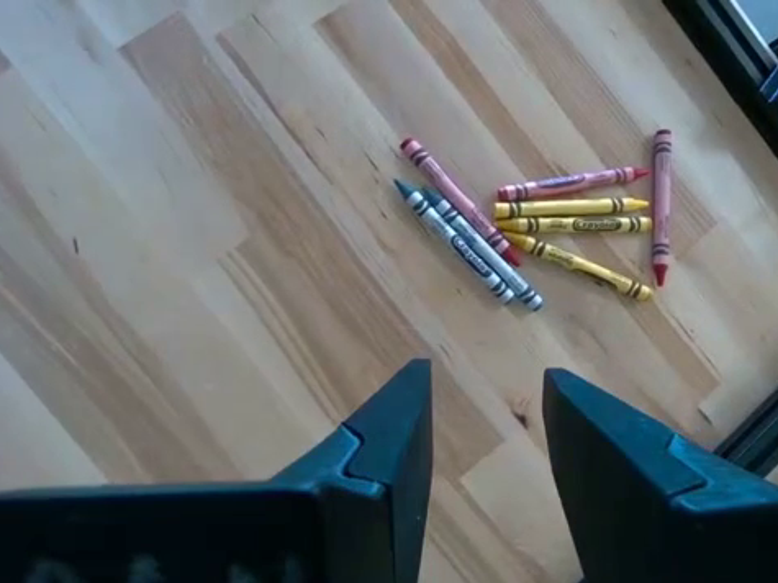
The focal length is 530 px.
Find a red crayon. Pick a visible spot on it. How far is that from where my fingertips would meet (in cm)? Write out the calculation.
Where the fingertips would meet: at (503, 386), depth ≈ 10.9 cm
Red crayon: at (411, 146), depth ≈ 28.6 cm
Ahead = object depth − fingertip depth = 28.6 − 10.9 = 17.7 cm
Right of the fingertips ≈ -3.2 cm
Down from the fingertips ≈ -9.9 cm
Distance = √(ahead² + right² + down²) = √(17.7² + (-3.2)² + (-9.9)²) = 20.5 cm
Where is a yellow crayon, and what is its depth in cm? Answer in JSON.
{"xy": [629, 287], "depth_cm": 30.1}
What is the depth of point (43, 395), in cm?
25.5
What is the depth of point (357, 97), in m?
0.29
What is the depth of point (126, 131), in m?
0.27
